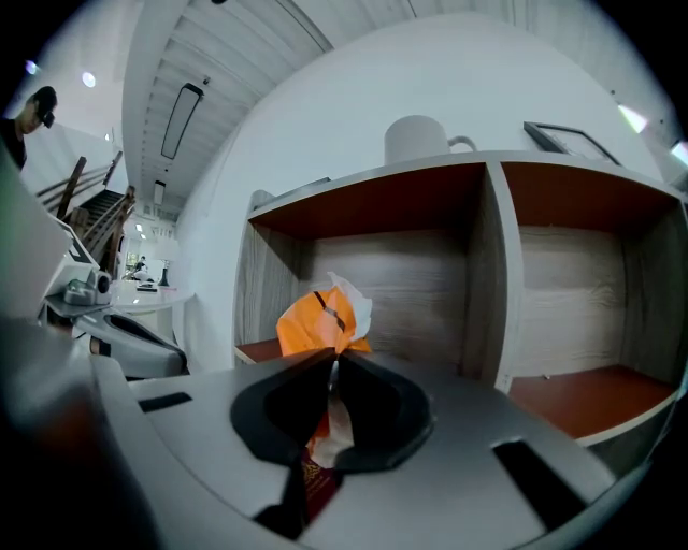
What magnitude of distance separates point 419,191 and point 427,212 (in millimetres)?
45

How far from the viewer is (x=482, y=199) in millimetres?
104

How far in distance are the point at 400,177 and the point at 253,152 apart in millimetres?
881

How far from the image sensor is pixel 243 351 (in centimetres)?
20.0

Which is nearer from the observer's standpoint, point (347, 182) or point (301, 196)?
point (347, 182)

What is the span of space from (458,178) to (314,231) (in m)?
0.23

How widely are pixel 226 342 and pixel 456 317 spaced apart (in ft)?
2.32

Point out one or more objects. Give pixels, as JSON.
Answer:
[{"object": "pack", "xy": [317, 317]}]

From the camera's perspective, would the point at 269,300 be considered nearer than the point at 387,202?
No

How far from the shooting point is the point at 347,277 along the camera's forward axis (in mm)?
279

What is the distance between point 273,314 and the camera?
0.28 metres

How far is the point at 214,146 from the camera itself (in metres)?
1.50

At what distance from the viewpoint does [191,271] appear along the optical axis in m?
0.94

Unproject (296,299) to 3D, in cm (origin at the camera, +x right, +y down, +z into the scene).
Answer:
(-9.6, 5.7, 32.6)

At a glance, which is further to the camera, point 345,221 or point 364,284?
point 364,284

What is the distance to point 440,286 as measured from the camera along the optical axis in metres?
0.20

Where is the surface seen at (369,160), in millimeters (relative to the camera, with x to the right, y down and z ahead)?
(53, -221, 284)

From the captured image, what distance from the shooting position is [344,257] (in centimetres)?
28.7
